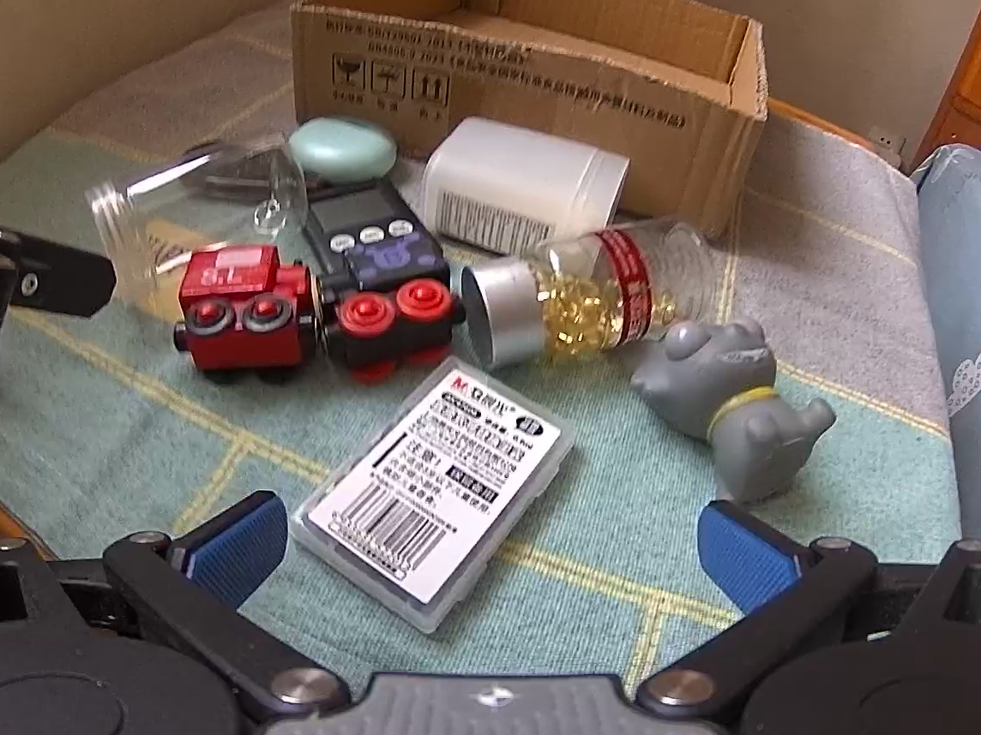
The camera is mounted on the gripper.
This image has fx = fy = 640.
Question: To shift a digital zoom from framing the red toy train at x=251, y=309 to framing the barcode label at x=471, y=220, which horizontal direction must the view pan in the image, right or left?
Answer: Right.

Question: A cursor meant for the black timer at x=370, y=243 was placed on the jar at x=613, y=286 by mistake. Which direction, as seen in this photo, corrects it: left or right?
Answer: Left.

